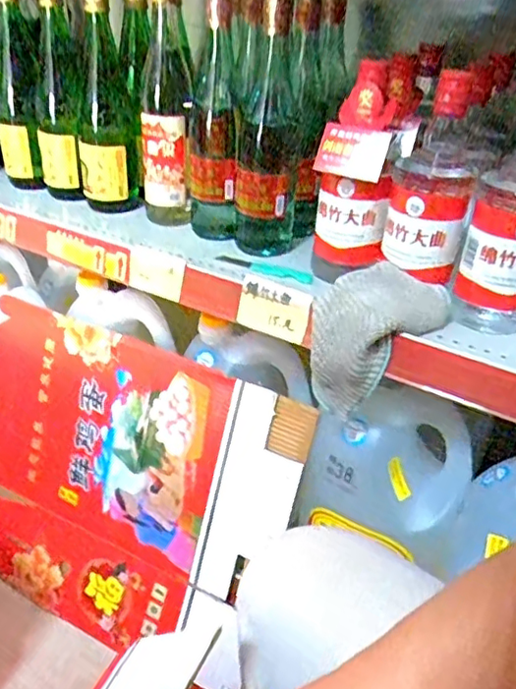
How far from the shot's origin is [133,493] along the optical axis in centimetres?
80.9

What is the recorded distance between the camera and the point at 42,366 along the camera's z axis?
848 mm

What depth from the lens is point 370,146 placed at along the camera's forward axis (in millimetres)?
585

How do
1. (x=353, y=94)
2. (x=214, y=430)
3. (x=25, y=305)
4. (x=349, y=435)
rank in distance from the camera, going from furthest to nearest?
1. (x=25, y=305)
2. (x=214, y=430)
3. (x=349, y=435)
4. (x=353, y=94)

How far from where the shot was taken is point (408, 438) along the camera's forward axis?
2.161 ft

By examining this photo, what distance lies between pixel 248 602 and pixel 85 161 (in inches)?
23.01

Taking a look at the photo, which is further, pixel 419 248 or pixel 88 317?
pixel 88 317

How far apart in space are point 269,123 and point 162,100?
14.1cm

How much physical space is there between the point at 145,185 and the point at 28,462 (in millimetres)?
442

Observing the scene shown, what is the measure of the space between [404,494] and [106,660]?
469 millimetres

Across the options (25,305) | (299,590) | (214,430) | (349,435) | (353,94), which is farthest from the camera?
(25,305)

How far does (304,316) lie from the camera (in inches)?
23.31

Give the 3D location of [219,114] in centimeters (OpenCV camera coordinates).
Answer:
(-4.3, -25.6, 66.4)

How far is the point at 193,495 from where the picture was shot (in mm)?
767

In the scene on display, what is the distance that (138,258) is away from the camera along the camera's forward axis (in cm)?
68.7

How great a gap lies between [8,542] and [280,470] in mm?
480

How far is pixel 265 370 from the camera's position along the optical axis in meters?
0.742

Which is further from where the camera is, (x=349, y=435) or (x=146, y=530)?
(x=146, y=530)

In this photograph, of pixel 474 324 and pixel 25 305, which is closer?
pixel 474 324

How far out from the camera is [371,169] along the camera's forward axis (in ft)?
1.917

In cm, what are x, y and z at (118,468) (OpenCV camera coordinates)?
(-19.1, 16.9, 81.3)

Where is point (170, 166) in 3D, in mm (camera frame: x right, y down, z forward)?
(-108, -220, 737)

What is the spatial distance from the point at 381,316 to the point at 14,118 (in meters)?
0.588
